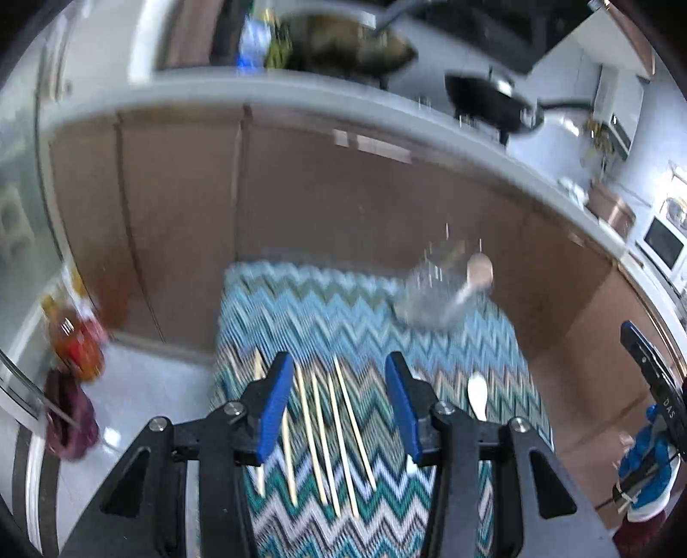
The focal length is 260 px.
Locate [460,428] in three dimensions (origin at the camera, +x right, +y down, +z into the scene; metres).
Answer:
(0.036, 0.042, 0.065)

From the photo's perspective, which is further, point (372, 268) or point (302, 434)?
point (372, 268)

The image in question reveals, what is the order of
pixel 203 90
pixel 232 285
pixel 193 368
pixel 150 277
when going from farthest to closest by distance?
pixel 193 368, pixel 150 277, pixel 232 285, pixel 203 90

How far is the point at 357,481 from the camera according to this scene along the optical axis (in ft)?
0.83

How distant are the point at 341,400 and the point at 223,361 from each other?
16.7 centimetres

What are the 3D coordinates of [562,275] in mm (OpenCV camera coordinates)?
(666, -41, 580)

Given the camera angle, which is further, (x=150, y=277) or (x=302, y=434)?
(x=150, y=277)

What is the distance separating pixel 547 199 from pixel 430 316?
14.76 inches

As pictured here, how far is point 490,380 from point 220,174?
601mm

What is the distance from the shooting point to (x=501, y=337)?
491 mm

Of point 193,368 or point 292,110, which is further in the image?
point 193,368

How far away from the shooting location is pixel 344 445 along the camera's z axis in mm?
284

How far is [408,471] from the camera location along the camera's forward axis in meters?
0.27

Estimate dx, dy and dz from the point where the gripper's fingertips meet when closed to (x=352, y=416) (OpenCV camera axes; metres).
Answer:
(0.017, 0.133, 0.188)

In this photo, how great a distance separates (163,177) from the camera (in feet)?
1.20

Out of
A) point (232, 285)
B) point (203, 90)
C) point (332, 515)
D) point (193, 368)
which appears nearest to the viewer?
point (332, 515)

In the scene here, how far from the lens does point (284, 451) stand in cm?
26.3

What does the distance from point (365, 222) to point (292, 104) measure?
0.790 ft

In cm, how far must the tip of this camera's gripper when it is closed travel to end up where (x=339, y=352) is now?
26.9

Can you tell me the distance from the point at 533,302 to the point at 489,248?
32.6 centimetres

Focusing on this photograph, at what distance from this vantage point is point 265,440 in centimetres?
7.0

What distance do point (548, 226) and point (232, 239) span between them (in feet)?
2.30

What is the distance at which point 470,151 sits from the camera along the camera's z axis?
0.36 meters

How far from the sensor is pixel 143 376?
66.8 centimetres

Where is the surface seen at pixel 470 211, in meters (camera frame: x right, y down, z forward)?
(0.250, -0.148, 0.448)

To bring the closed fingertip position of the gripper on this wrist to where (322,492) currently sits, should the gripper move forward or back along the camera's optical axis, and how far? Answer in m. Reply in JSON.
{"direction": "forward", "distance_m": 0.103}

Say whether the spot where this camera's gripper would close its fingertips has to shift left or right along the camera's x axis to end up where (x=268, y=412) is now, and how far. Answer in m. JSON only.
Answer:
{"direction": "left", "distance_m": 0.024}
